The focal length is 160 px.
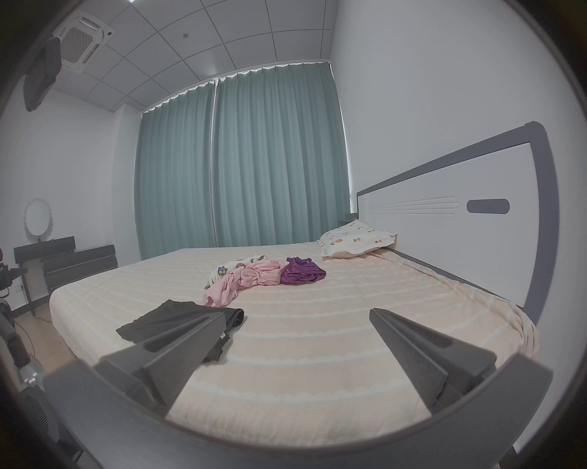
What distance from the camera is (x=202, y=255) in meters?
1.262

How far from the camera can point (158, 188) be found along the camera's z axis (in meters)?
1.896

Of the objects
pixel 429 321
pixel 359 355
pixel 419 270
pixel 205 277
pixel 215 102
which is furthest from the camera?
pixel 215 102

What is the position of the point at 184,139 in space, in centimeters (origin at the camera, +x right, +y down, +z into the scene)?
(-155.7, -137.0, 178.8)

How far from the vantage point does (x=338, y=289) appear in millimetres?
523

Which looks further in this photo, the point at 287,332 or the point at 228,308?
the point at 228,308

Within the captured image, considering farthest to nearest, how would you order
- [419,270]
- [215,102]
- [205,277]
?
[215,102] > [205,277] > [419,270]

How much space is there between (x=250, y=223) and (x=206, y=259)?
0.881 m

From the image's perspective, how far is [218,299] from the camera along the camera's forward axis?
0.450m

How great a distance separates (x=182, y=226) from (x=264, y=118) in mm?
1826

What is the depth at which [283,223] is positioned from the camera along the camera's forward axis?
73.89 inches

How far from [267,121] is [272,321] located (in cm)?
214.9

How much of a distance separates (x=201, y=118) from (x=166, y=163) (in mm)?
839

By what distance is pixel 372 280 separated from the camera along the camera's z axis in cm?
56.0

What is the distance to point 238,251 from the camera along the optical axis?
1380 millimetres

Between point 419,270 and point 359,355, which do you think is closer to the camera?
point 359,355

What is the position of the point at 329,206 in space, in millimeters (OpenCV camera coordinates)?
(426, -339, 1832)

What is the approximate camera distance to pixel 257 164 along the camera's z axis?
179.9 centimetres

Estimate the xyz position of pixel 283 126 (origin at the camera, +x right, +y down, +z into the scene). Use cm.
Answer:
(-12.1, -134.1, 172.0)

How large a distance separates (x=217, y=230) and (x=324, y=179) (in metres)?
1.480

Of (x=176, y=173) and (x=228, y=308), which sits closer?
(x=228, y=308)

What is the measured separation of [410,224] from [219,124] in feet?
7.802

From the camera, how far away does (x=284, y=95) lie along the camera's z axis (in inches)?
65.27
